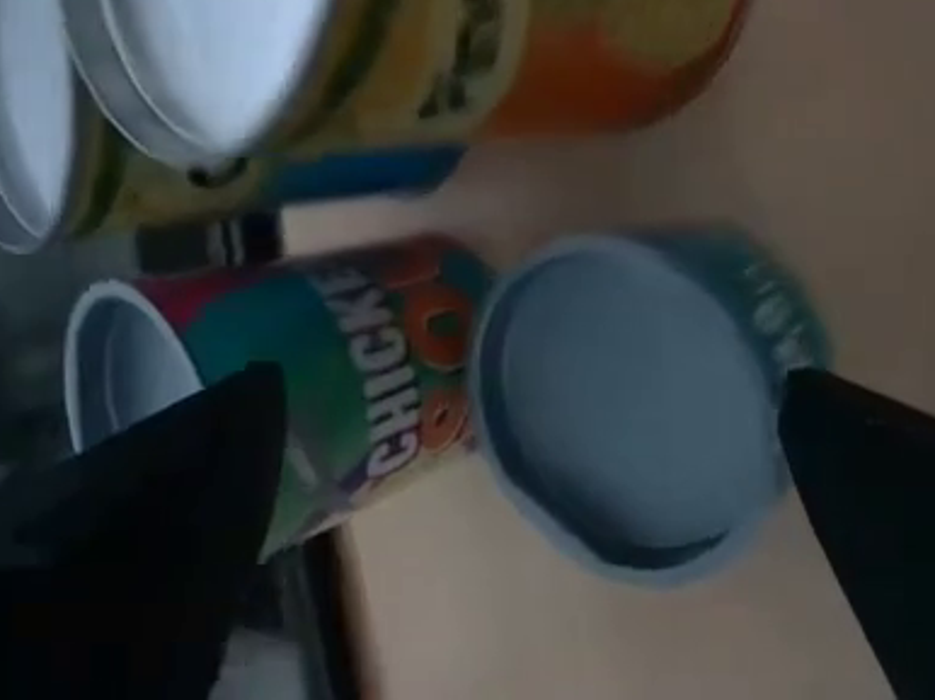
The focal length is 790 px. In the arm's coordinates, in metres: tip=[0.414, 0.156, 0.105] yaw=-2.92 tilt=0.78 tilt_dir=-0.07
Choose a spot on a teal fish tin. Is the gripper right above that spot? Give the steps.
Teal fish tin: pixel (647, 328)
Going straight down, the gripper lands at: (678, 362)
Error right in the picture ≈ -0.006 m
Error up in the picture ≈ 0.005 m
Picture right, in the arm's axes = (cos(yaw), sin(yaw)) = (cos(-2.92), sin(-2.92)) = (-0.976, -0.220)
Picture up, in the arm's axes = (-sin(yaw), cos(yaw)) = (0.220, -0.976)
Move = error right × picture right + error up × picture up = -0.006 × (-0.976, -0.220) + 0.005 × (0.220, -0.976) = (0.007, -0.004) m
New position = tip + move = (0.414, 0.156) + (0.007, -0.004) = (0.421, 0.152) m
Distance to move = √(0.007² + (-0.004)²) = 0.008 m
Lined up (within 0.02 m)? 0.008 < 0.02, so yes
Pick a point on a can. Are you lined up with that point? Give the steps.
Can: pixel (350, 316)
Going straight down, the gripper lands at: (678, 362)
Error right in the picture ≈ -0.053 m
Error up in the picture ≈ 0.005 m
Picture right, in the arm's axes = (cos(yaw), sin(yaw)) = (cos(-2.92), sin(-2.92)) = (-0.976, -0.220)
Picture up, in the arm's axes = (-sin(yaw), cos(yaw)) = (0.220, -0.976)
Move = error right × picture right + error up × picture up = -0.053 × (-0.976, -0.220) + 0.005 × (0.220, -0.976) = (0.053, 0.007) m
New position = tip + move = (0.414, 0.156) + (0.053, 0.007) = (0.467, 0.163) m
Distance to move = √(0.053² + 0.007²) = 0.053 m
Lined up (within 0.02 m)? 0.053 ≥ 0.02, so no
